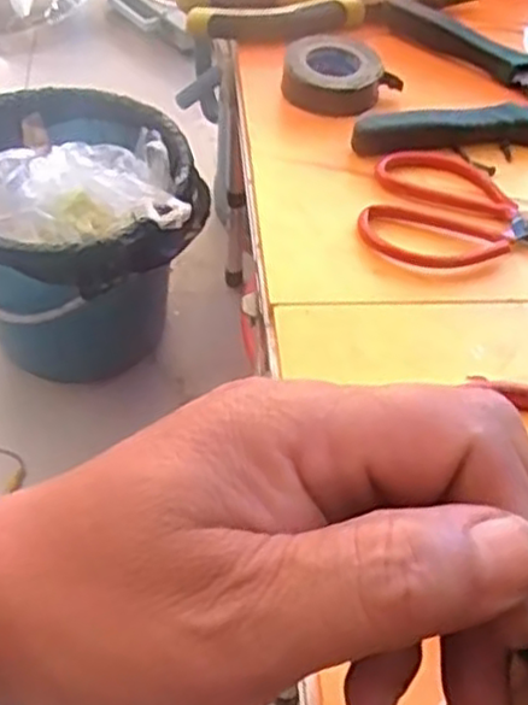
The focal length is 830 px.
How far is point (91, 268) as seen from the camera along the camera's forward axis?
0.826m

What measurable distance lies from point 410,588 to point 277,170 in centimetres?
31.1

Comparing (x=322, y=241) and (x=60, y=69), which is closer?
(x=322, y=241)

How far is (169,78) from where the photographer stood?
1.435m

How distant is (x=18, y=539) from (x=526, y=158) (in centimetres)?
35.9

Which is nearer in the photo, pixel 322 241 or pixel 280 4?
pixel 322 241

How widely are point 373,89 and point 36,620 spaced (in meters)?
0.365

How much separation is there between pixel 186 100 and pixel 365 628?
0.979m

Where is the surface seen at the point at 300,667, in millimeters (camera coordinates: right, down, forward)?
(7, 58, 150)

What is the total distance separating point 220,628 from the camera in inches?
5.76

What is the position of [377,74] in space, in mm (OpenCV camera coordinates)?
(62, -151, 454)

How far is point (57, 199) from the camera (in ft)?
2.748

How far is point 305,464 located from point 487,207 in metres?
0.286

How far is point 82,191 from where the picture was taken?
84.7cm

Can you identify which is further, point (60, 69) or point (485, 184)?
point (60, 69)

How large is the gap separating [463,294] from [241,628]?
0.262 m

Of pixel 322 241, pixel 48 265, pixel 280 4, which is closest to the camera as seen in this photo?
pixel 322 241

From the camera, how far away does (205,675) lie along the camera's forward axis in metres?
0.147

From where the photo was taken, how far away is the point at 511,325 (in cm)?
36.7

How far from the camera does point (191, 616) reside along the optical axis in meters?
0.148

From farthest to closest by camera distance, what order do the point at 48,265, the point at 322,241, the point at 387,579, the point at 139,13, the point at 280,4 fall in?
the point at 139,13 → the point at 48,265 → the point at 280,4 → the point at 322,241 → the point at 387,579

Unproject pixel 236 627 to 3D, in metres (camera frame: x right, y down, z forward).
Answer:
(-0.005, 0.049, 0.146)

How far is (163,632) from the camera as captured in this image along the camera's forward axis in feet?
0.489
